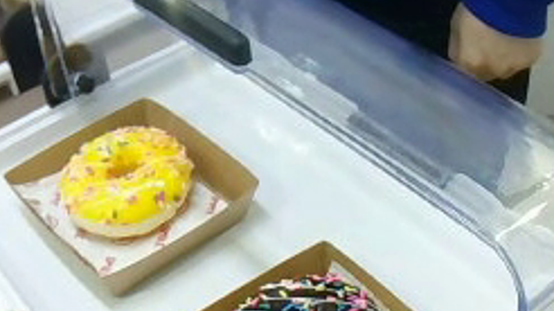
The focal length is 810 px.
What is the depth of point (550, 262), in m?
0.295
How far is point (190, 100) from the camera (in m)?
0.668
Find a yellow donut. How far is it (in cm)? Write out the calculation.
Pixel: (129, 179)
Edge pixels: (68, 212), (185, 153)
Apparent size = √((185 - 68)² + (212 - 153)²) = 131 px
Real size ≈ 9.0 cm
Distance = focal length × real size / apparent size = 810 × 9.0 / 131 = 55.6 cm
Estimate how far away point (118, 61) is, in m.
0.676
